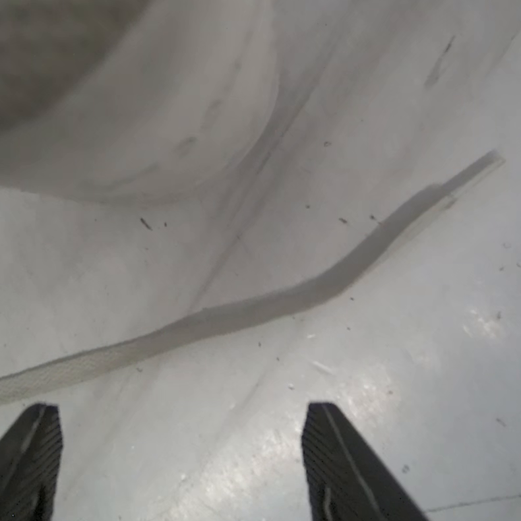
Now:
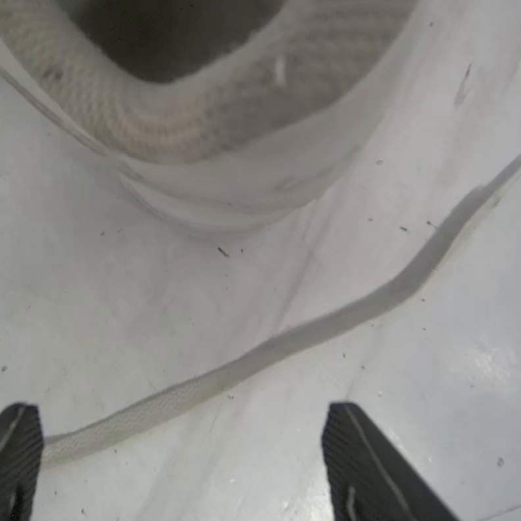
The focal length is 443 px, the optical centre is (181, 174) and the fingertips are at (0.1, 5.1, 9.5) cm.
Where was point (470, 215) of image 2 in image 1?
[417, 216]
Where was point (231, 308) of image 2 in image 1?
[148, 283]
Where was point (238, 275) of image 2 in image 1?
[159, 250]
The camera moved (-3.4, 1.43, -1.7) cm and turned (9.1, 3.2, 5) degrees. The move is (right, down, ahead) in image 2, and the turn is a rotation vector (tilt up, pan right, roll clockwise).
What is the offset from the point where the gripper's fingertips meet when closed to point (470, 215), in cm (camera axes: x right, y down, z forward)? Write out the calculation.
Match in image 1: (417, 216)
Lens distortion: small
Without the rotation = (417, 216) rotated by (-9.1, -3.2, -5) degrees = (397, 266)
Shift in x = 397 - 470 = -73 px
Pixels from centre = 397 - 181 = 216 px
Depth = (focal length · move right - pixels from centre · move ahead) / shift = (443 · (-3.4) - 216 · (-1.7)) / (-73) = (-1506.2 - (-367.2)) / (-73) = -1139 / (-73) = 15.6 cm
Right of the camera = (x - centre x) · depth / focal length = (470 - 181) · 15.6 / 443 = 10.2 cm
Down from the camera = (y - centre y) · depth / focal length = (215 - 174) · 15.6 / 443 = 1.4 cm
From the fingertips = (right, down, depth) - fingertips = (10.2, 1.4, 15.6) - (0.1, 5.1, 9.5) = (10.1, -3.7, 6.1) cm
Between the fingers? no
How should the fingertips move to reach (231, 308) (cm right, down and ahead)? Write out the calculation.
Match in image 1: (148, 283)
Lens distortion: small
Without the rotation = (148, 283) rotated by (-9.1, -3.2, -5) degrees = (134, 366)
Shift in x = 134 - 231 = -97 px
Pixels from centre = 134 - 181 = -47 px
Depth = (focal length · move right - pixels from centre · move ahead) / shift = (443 · (-3.4) - (-47) · (-1.7)) / (-97) = (-1506.2 - 79.9) / (-97) = -1586.1 / (-97) = 16.4 cm
Right of the camera ≈ 1.8 cm
Down from the camera ≈ 4.7 cm
From the fingertips = (right, down, depth) - fingertips = (1.8, 4.7, 16.4) - (0.1, 5.1, 9.5) = (1.7, -0.4, 6.9) cm
Between the fingers? no
